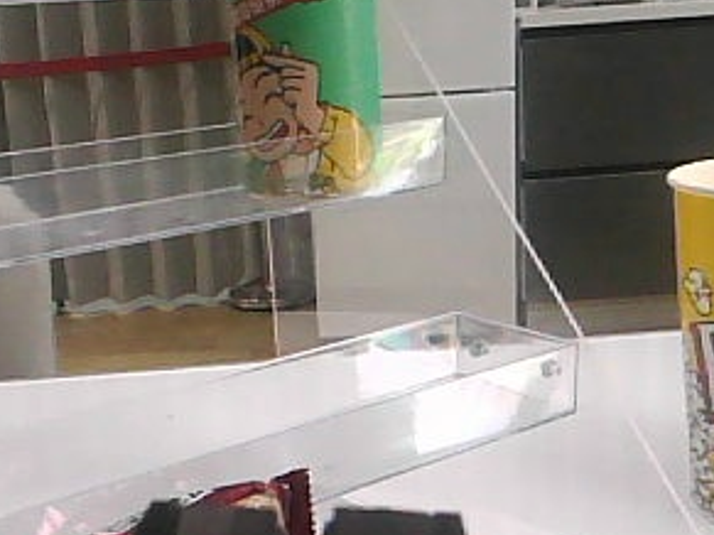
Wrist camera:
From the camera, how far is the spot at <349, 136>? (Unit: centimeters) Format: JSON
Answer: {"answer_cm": 51.3}
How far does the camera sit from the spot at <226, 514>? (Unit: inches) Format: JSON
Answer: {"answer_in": 4.4}
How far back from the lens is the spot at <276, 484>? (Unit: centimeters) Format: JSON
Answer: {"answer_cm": 39.1}
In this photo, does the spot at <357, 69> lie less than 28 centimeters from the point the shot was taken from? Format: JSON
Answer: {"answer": false}
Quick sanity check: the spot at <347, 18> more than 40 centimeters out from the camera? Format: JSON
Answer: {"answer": true}
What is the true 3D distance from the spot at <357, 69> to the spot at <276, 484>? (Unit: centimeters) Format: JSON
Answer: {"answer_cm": 19.9}
